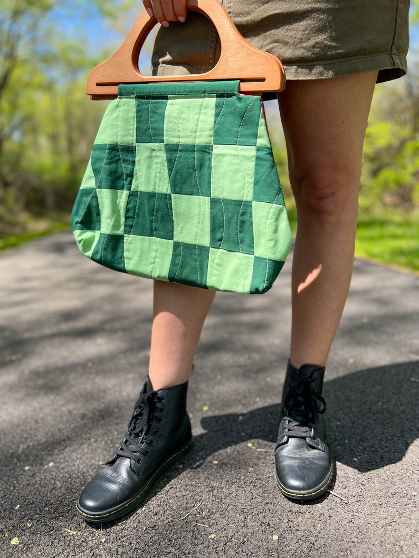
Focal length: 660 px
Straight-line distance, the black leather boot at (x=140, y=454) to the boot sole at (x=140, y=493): 5.7 cm.
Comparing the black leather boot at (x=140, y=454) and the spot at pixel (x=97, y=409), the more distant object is the spot at pixel (x=97, y=409).
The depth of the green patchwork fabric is 96.1 cm.
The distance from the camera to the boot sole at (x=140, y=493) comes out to 97.6 cm.
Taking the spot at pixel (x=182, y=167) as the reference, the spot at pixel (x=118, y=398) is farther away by 37.2 cm.
